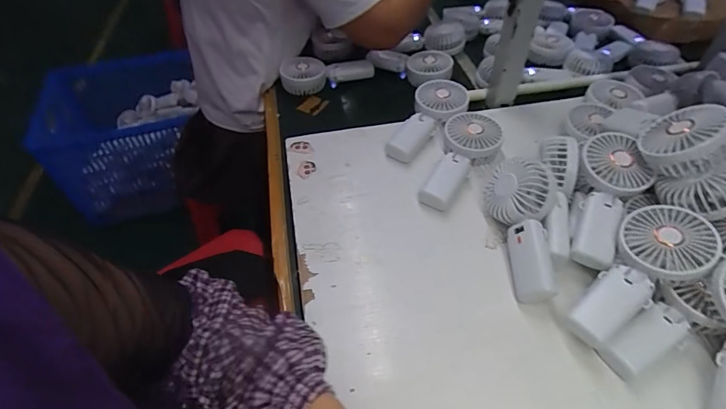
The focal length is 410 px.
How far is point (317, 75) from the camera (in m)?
0.776
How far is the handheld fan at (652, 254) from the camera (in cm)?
42.9
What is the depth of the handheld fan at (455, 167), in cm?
59.2
